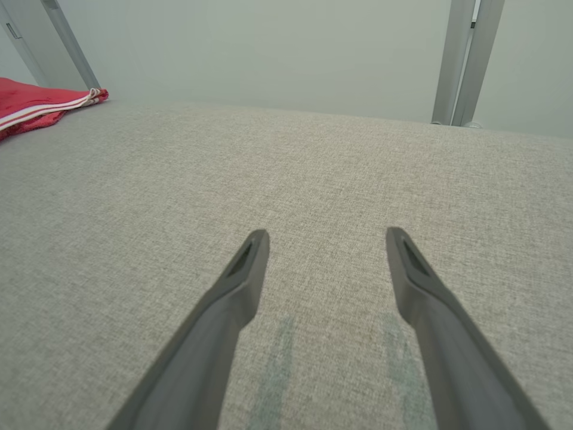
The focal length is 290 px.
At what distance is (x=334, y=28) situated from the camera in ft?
1.728

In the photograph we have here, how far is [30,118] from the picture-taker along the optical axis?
1.322 feet

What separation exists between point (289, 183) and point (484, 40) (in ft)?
1.514

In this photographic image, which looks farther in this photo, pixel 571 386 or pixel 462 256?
pixel 462 256

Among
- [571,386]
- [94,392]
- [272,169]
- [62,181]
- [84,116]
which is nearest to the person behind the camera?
[571,386]

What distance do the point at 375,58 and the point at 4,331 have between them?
59.3 cm

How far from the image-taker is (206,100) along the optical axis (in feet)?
2.562

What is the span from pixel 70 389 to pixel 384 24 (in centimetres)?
59.5

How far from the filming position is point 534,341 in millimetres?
112

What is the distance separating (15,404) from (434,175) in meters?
0.264

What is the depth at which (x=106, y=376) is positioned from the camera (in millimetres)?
135

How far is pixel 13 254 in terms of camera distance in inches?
8.18

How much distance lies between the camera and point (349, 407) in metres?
0.109

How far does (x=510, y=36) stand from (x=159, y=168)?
53.8 cm

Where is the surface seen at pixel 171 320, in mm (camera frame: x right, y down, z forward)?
(-56, 52, 149)

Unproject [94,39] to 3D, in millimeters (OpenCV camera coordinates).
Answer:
(-521, -478, 824)

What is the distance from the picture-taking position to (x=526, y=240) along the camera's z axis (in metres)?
0.150

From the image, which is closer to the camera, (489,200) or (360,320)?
(360,320)

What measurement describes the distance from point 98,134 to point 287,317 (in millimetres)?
325

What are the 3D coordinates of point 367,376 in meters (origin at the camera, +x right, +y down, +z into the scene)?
(0.032, 0.065, 0.115)

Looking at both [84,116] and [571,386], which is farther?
[84,116]

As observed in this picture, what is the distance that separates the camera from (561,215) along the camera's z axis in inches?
6.35

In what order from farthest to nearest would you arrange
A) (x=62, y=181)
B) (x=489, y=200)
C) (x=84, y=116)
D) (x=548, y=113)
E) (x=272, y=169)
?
(x=548, y=113) → (x=84, y=116) → (x=62, y=181) → (x=272, y=169) → (x=489, y=200)
